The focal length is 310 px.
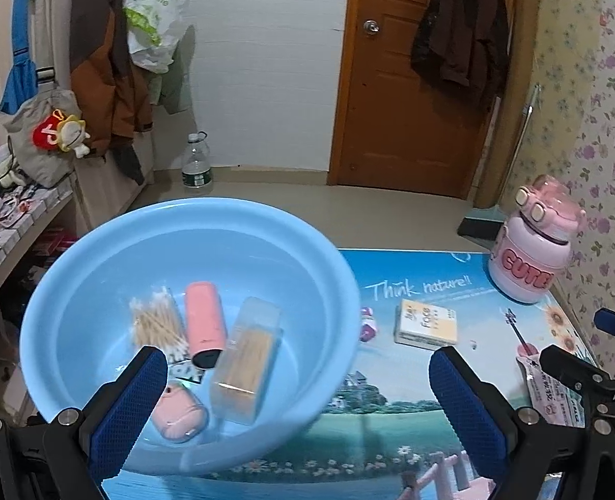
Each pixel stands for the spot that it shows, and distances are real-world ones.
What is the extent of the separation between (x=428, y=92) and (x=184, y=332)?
162.9 centimetres

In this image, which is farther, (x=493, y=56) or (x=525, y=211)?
(x=493, y=56)

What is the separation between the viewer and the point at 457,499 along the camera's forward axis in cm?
16.7

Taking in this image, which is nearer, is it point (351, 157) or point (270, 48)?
point (270, 48)

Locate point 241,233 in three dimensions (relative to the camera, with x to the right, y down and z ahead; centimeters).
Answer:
(-6.5, -1.7, 30.2)

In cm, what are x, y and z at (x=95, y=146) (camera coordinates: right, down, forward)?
(-69.6, -34.9, 82.5)

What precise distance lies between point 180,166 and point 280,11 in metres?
0.994

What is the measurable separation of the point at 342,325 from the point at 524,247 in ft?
0.932

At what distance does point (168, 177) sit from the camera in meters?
1.633

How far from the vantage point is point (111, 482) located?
15.5cm

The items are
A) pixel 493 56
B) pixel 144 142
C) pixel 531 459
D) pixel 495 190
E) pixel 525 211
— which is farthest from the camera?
pixel 495 190

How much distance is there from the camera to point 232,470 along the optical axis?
0.186 m

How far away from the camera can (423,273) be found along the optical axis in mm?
390

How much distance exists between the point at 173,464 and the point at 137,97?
3.780 ft

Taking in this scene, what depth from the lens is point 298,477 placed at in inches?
7.37

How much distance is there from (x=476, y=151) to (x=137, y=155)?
185.9cm

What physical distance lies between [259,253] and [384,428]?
196 millimetres

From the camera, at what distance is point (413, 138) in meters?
1.573

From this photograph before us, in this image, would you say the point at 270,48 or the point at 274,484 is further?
the point at 270,48

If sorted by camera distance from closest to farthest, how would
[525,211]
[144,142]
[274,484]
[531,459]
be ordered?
1. [531,459]
2. [274,484]
3. [525,211]
4. [144,142]

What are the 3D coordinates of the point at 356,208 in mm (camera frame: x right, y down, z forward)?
(249, -211, 1583)

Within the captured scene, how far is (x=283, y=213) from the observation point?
0.289m

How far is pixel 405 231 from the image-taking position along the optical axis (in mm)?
1468
